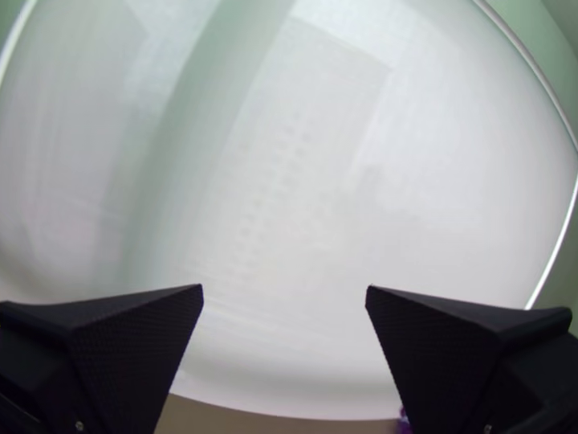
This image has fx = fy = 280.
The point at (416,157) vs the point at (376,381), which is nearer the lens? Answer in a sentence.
Looking at the point at (416,157) and the point at (376,381), the camera sits closer to the point at (416,157).

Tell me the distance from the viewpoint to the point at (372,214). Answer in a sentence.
From the viewpoint of this photo, the point at (372,214) is 53.7 centimeters away.

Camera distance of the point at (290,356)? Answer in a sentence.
Relative to the camera, the point at (290,356) sits at a depth of 58.8 centimeters.

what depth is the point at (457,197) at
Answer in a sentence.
Relative to the camera, the point at (457,197) sits at a depth of 57.1 centimeters.

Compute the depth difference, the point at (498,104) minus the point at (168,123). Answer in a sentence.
The point at (498,104) sits deeper in the scene than the point at (168,123), by 10.6 centimeters.

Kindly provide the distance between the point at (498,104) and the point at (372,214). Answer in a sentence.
distance from the point at (498,104) to the point at (372,214) is roughly 48.5 centimeters

